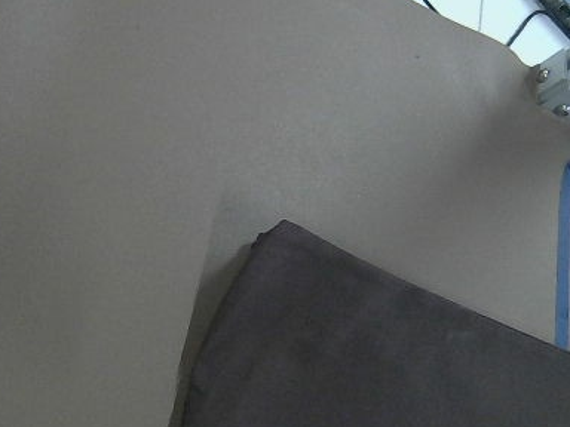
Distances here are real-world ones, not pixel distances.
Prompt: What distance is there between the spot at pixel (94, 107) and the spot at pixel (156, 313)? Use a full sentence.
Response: The actual distance between the spot at pixel (94, 107) and the spot at pixel (156, 313) is close to 9.7 centimeters.

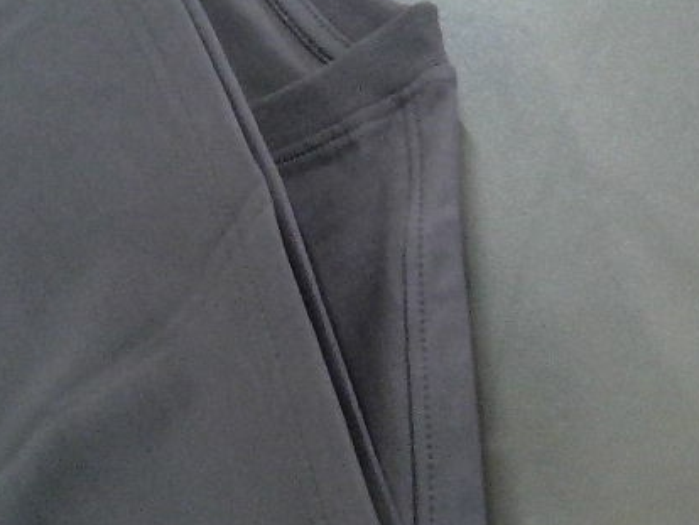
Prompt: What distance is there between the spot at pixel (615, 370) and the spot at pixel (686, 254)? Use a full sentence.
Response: The actual distance between the spot at pixel (615, 370) and the spot at pixel (686, 254) is close to 3.4 centimeters.

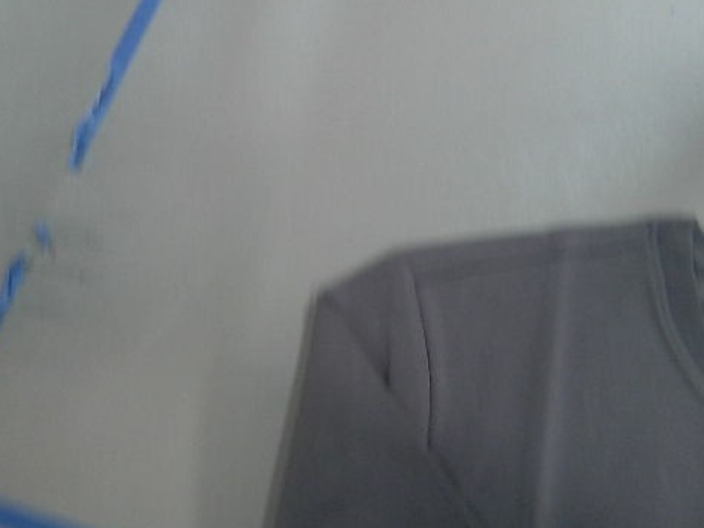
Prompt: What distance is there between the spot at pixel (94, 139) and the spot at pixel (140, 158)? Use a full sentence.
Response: The actual distance between the spot at pixel (94, 139) and the spot at pixel (140, 158) is close to 2.4 centimeters.

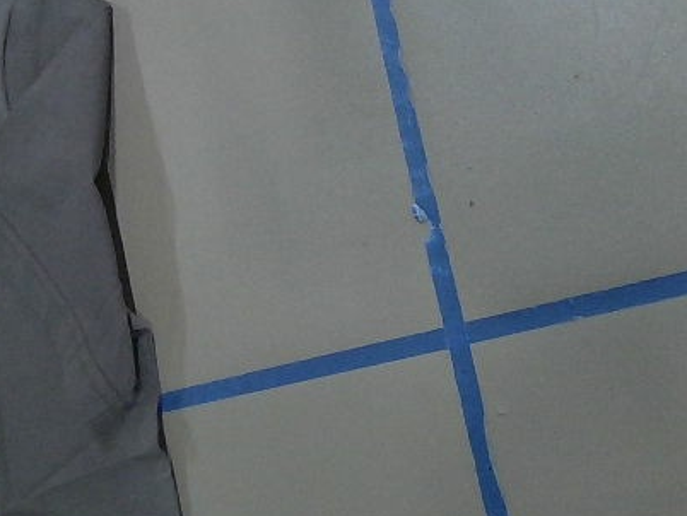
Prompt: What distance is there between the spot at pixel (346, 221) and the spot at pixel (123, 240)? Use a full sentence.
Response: The actual distance between the spot at pixel (346, 221) and the spot at pixel (123, 240) is close to 12.6 centimeters.

